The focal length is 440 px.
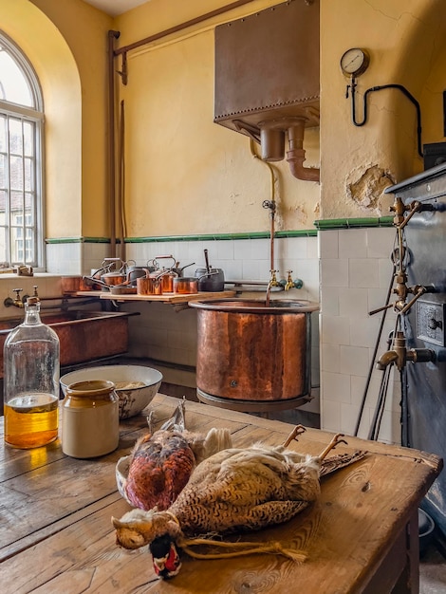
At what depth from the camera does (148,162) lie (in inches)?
164

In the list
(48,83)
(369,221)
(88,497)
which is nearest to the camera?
(88,497)

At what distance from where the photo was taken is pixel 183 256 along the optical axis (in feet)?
13.0

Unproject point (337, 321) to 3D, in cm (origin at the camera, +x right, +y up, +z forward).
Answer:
(66, -14, 253)

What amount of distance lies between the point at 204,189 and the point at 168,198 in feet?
1.36

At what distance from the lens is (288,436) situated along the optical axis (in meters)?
1.02

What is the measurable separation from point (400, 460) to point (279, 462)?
0.35 metres

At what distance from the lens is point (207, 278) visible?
11.1ft

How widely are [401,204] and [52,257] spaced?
3.60 meters

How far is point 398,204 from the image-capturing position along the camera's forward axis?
179 centimetres

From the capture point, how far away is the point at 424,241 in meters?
1.72

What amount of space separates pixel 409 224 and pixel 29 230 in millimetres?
3717

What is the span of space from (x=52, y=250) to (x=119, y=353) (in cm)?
152

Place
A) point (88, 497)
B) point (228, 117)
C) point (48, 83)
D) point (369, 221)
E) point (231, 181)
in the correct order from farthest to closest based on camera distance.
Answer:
point (48, 83)
point (231, 181)
point (228, 117)
point (369, 221)
point (88, 497)

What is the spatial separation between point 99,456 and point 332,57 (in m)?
2.46

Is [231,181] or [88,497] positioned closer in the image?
[88,497]

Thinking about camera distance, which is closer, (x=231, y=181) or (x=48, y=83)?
(x=231, y=181)

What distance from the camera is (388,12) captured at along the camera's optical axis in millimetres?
2312

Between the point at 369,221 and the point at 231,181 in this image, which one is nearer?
the point at 369,221

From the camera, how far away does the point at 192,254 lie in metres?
3.89

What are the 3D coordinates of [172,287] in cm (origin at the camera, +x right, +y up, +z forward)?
(-38, 7, 333)

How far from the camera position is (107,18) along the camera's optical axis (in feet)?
14.3

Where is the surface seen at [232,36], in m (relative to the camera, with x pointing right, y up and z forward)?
(0.06, 1.78, 3.02)
